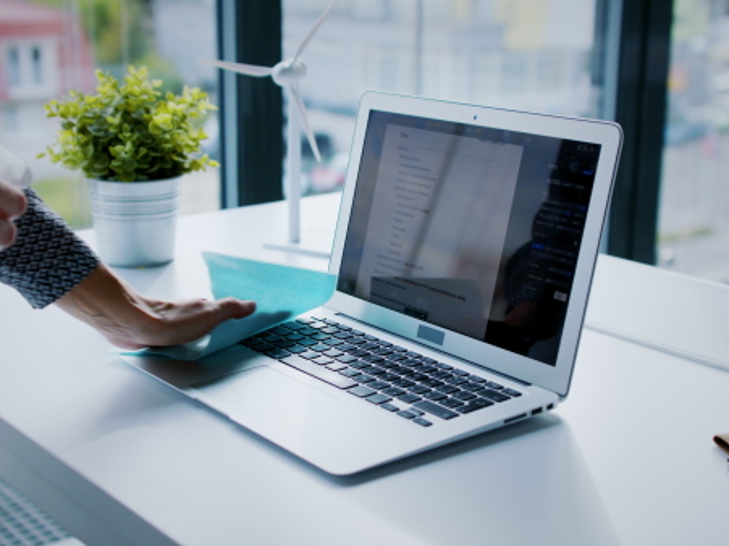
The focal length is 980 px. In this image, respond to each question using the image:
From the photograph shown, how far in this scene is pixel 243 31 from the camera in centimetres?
200

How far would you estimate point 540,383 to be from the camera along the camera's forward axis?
0.95 metres

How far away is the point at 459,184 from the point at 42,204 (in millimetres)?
444

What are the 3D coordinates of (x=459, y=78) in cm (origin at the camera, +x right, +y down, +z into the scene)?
(27, -55, 277)

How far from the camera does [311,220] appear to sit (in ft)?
5.53

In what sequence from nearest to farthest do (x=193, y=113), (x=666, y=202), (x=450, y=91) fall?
(x=193, y=113) → (x=450, y=91) → (x=666, y=202)

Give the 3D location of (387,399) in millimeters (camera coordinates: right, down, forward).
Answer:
(21, 117, 899)

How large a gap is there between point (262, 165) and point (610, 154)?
1.29 meters

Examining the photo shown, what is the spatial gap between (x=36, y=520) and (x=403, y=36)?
153 cm

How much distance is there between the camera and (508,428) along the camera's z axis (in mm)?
894

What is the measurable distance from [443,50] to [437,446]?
2.06 meters

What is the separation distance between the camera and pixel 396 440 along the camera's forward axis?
82cm

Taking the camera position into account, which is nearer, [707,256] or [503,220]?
[503,220]

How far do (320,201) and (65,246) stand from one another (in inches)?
33.8

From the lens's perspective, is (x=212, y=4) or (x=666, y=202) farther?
(x=666, y=202)

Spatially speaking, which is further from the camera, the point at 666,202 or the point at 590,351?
the point at 666,202

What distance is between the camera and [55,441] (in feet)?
2.77

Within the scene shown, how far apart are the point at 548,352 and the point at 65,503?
1.53 feet

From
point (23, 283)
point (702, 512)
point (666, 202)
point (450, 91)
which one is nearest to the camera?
point (702, 512)

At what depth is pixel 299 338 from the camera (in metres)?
1.07

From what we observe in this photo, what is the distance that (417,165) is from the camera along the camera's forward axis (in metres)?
1.11

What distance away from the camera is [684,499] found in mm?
769

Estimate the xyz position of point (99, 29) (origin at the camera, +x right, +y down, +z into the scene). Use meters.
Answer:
(-0.59, -0.54, 2.17)
